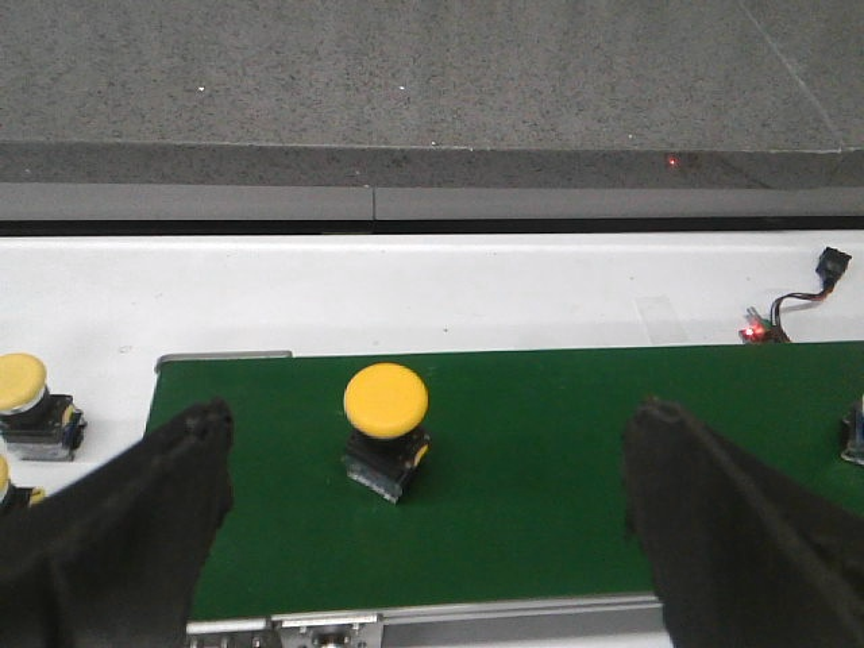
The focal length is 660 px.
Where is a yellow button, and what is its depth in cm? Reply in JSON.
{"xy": [385, 394], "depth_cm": 31.4}
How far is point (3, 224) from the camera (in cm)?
55.0
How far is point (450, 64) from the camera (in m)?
0.581
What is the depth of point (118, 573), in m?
0.074
